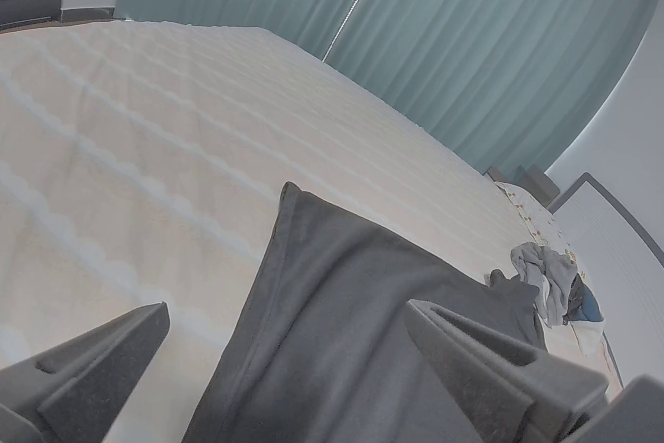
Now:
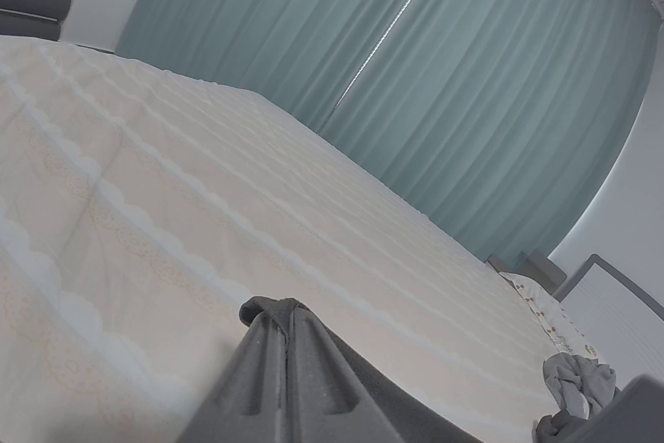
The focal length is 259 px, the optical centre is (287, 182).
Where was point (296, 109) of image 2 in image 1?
[301, 37]
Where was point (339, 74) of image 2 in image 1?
[338, 1]
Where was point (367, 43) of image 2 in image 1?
out of view
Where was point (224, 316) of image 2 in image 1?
[274, 165]
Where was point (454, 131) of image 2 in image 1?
[452, 50]
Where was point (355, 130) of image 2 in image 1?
[357, 52]
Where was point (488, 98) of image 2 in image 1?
[485, 19]
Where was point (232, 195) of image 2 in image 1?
[265, 112]
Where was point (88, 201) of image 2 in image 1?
[196, 120]
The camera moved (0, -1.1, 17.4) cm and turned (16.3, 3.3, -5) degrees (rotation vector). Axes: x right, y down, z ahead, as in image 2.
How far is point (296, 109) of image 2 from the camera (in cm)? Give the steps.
Match in image 1: (301, 37)
Lens distortion: too large to triangulate
Depth ≈ 138.0 cm
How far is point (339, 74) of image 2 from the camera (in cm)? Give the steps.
Match in image 1: (338, 1)
Lens distortion: too large to triangulate
Depth ≈ 128.0 cm
